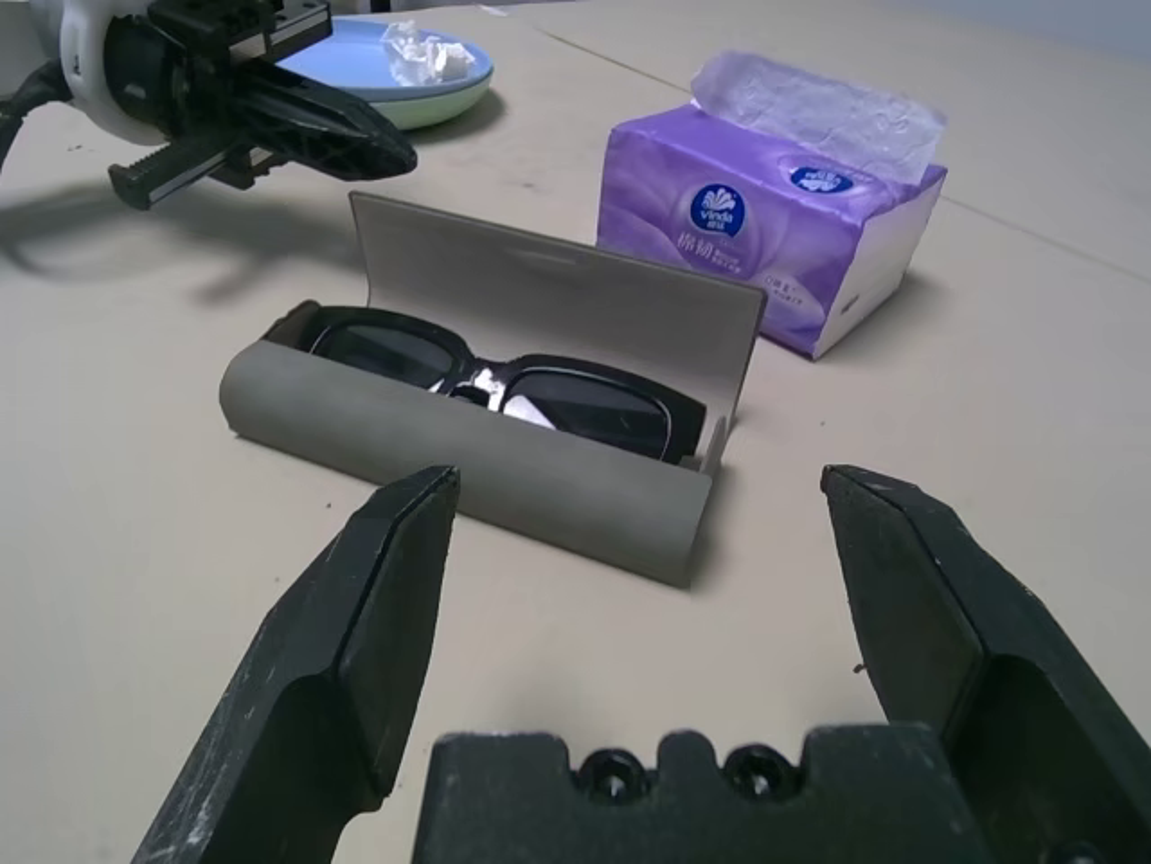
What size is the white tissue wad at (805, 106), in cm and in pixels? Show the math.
Physical size ≈ 10.4 cm
Opposite edges: (702, 69), (934, 152)
Size in the image = sqrt((934 - 702)^2 + (152 - 69)^2) = 246 px
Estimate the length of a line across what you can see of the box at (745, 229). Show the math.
Physical size ≈ 14.0 cm
Opposite edges: (602, 194), (905, 269)
Size in the image = sqrt((905 - 602)^2 + (269 - 194)^2) = 312 px
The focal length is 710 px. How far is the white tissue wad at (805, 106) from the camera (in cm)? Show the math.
Depth = focal length * physical size / size in the image = 710 * 10.4 / 246 = 30.0 cm
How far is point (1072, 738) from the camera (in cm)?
6.8
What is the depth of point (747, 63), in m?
0.300
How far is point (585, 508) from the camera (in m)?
0.195
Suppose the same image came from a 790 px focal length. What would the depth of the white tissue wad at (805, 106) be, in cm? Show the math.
Depth = focal length * physical size / size in the image = 790 * 10.4 / 246 = 33.4 cm
